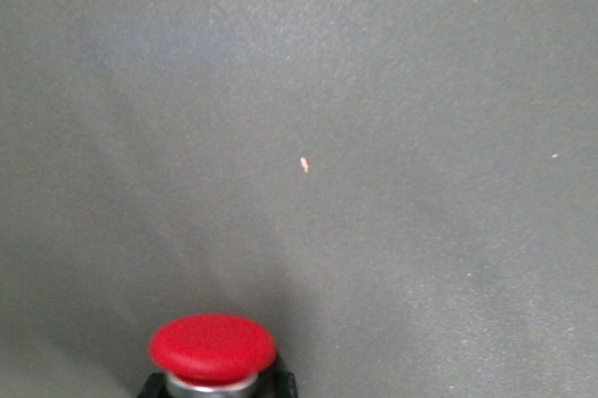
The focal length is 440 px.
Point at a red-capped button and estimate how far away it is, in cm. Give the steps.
Position in the image: (207, 348)
Edges: (150, 349), (275, 349)
Span in the image = 275 - 150 = 125 px
Physical span ≈ 3.9 cm
Depth = focal length · physical span / span in the image = 440 · 3.9 / 125 = 13.7 cm
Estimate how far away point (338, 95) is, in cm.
14.3
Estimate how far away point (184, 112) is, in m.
0.148
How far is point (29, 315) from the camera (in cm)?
16.4
